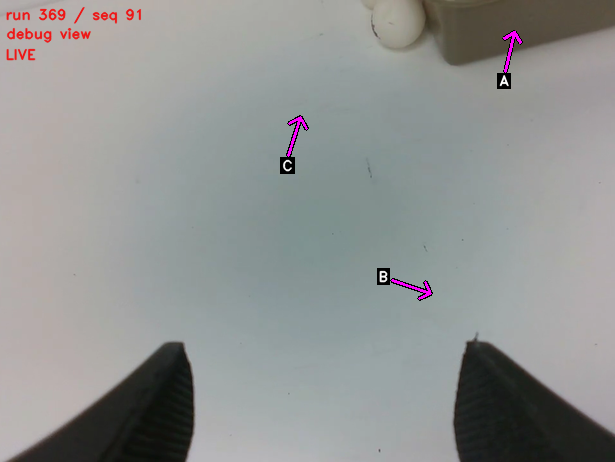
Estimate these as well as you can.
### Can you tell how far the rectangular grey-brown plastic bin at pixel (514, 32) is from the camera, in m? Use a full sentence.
Along the camera's viewing axis, the rectangular grey-brown plastic bin at pixel (514, 32) is 0.396 meters out.

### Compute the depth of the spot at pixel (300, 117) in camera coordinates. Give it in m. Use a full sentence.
In this image, the depth of the spot at pixel (300, 117) is roughly 0.424 meters.

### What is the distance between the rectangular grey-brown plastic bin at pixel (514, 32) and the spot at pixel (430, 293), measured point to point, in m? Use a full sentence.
The spot at pixel (430, 293) lies at a distance from the rectangular grey-brown plastic bin at pixel (514, 32) of about 0.191 meters.

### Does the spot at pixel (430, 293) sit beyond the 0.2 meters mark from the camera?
Yes.

